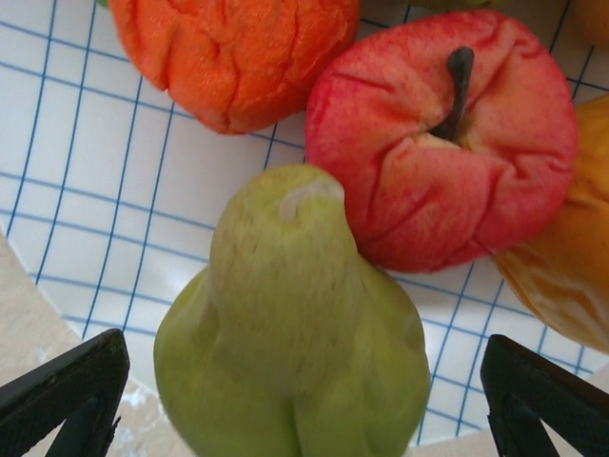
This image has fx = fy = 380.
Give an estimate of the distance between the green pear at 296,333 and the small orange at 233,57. 5.7cm
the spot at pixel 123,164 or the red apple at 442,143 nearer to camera the red apple at 442,143
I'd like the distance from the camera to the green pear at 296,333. 6.2cm
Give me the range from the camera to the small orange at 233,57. 7.8cm
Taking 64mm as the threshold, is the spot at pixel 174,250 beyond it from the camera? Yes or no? yes
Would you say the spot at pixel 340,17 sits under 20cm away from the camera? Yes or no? yes
